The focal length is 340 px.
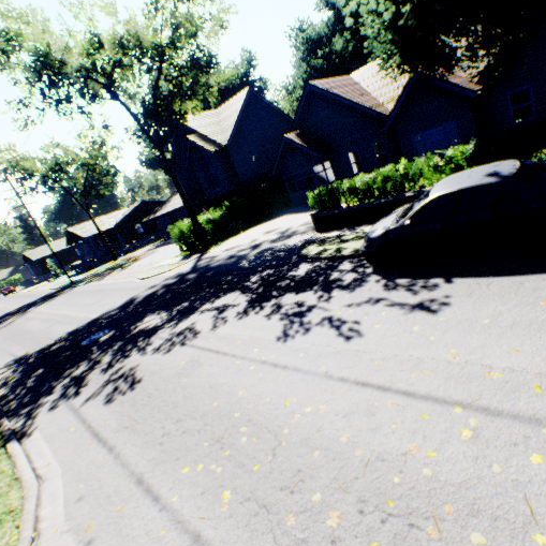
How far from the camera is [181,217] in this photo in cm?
4306

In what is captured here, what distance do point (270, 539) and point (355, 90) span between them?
25.8 metres

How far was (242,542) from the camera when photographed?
3.49 m

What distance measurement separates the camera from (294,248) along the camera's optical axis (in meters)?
14.5

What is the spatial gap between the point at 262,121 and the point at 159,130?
13982 millimetres

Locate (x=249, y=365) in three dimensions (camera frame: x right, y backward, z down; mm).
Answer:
(-442, -6849, 1829)

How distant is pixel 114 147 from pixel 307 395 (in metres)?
49.5

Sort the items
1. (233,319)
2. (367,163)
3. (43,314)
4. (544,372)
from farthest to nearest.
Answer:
(43,314), (367,163), (233,319), (544,372)

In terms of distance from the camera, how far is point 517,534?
2.56 metres

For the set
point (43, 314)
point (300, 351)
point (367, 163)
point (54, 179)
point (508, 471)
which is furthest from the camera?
point (54, 179)

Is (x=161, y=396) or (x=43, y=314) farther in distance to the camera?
(x=43, y=314)

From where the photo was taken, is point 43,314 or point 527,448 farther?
point 43,314

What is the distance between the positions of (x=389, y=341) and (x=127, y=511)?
14.6ft

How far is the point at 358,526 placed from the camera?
3140mm

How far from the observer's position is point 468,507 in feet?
9.44

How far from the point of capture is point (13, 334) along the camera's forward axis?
22.7m

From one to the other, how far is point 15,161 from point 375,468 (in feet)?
174

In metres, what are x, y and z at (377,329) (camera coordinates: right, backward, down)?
(1.92, -6.14, 1.04)

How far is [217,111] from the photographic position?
37.2 metres

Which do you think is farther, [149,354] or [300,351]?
[149,354]

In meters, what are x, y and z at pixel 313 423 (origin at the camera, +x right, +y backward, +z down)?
(0.57, -4.63, 2.04)

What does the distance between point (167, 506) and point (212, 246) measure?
69.8ft

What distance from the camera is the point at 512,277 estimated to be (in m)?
5.94
